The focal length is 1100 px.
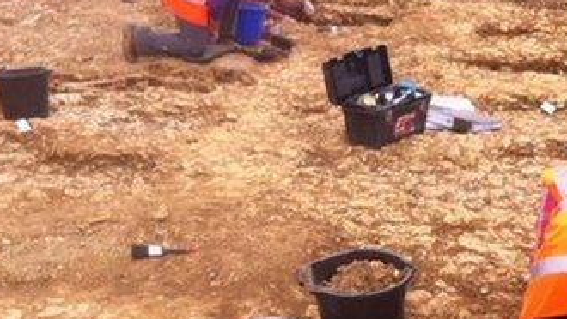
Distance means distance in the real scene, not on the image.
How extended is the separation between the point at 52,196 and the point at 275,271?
1766 millimetres

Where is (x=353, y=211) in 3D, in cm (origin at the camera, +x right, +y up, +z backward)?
(39, -30, -619)

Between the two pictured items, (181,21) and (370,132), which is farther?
(181,21)

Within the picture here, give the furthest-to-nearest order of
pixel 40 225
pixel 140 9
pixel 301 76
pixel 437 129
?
pixel 140 9
pixel 301 76
pixel 437 129
pixel 40 225

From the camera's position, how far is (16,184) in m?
6.77

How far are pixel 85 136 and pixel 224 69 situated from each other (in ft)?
5.72

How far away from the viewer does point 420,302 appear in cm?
515

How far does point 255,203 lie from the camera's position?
249 inches

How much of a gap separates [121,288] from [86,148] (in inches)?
78.2

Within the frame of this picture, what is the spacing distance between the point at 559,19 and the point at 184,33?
11.9 feet

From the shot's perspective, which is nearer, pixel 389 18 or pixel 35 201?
pixel 35 201

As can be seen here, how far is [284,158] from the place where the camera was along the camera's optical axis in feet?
23.4

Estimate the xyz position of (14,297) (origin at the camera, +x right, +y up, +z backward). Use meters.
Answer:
(-1.30, -0.67, -5.38)

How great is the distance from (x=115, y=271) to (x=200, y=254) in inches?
17.0

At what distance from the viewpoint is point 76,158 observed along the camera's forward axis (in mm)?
7134

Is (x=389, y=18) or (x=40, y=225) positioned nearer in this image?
(x=40, y=225)

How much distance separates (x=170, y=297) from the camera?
5.30 m

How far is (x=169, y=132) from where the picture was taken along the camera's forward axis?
24.9ft

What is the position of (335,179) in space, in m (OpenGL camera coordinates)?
(0.32, -0.12, -6.74)

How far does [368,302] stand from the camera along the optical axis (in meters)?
4.39

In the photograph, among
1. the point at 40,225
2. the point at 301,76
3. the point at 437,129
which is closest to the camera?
the point at 40,225

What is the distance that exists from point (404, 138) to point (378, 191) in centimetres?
88

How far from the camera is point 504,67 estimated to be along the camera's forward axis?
29.6ft
